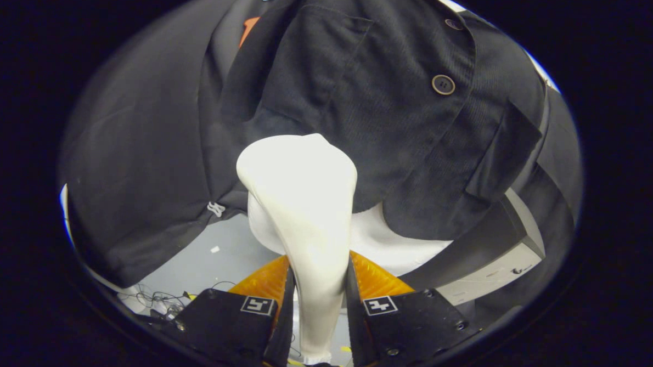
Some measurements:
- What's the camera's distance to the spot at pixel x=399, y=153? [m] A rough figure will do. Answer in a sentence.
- The spot at pixel x=399, y=153 appears at a camera distance of 0.15 metres.
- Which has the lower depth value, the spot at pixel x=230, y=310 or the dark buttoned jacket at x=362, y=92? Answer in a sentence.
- The spot at pixel x=230, y=310 and the dark buttoned jacket at x=362, y=92 differ in depth, and the closer of them is the spot at pixel x=230, y=310.
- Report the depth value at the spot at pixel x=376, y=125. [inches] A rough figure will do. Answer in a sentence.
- The distance between the lens and the spot at pixel x=376, y=125 is 5 inches.
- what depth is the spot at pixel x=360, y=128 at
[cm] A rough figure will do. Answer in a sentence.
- The range from the camera to the spot at pixel x=360, y=128 is 14 centimetres.
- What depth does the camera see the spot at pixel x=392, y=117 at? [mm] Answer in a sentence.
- From the lens, the spot at pixel x=392, y=117 is about 133 millimetres away.
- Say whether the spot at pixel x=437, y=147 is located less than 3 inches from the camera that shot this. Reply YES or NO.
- NO
